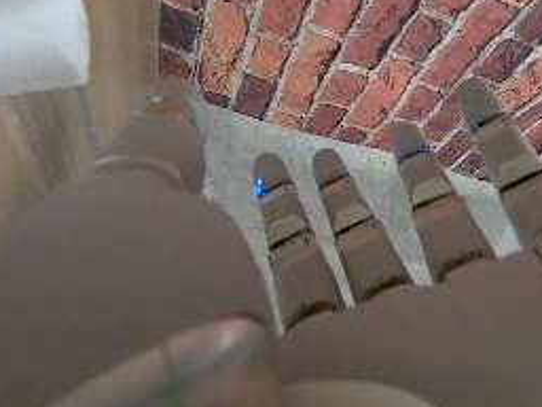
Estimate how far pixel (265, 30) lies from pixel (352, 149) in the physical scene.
33.8 cm
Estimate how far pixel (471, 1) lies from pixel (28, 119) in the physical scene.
53.0 cm
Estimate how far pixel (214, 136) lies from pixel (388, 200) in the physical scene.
36.5 cm
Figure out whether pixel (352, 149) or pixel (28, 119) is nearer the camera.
Pixel (28, 119)
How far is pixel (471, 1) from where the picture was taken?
58.5 cm
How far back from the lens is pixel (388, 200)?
94.0 cm
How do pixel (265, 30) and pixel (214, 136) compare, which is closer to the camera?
Pixel (265, 30)
